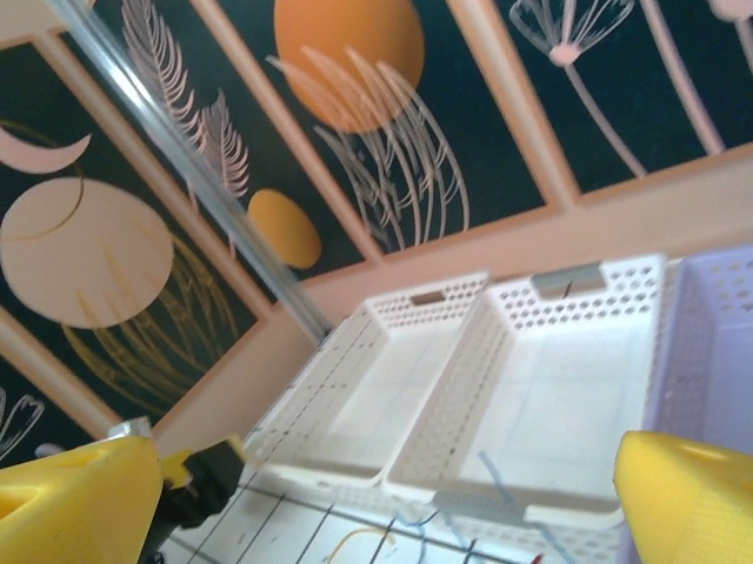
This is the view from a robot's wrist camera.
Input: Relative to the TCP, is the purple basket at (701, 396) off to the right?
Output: Yes
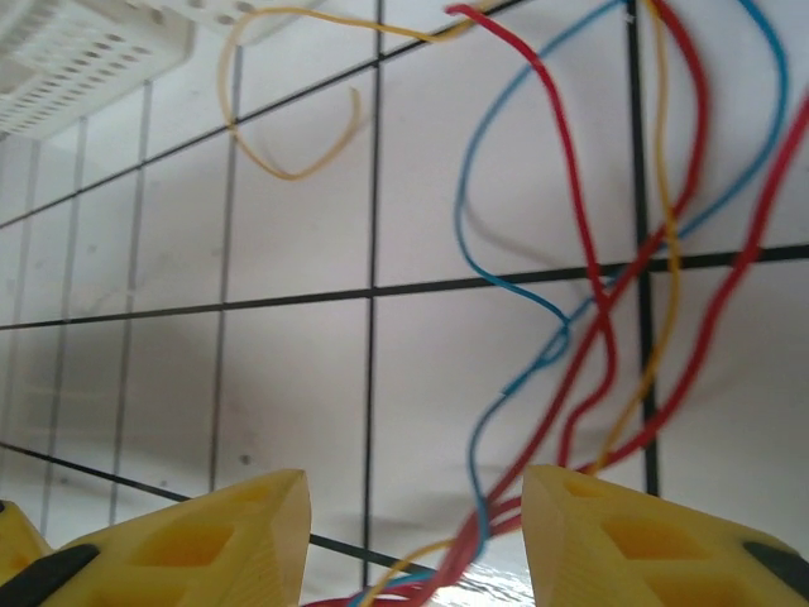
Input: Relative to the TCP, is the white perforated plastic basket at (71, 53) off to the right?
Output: No
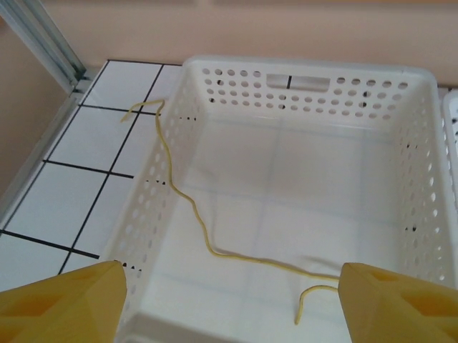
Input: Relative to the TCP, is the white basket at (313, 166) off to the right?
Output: Yes
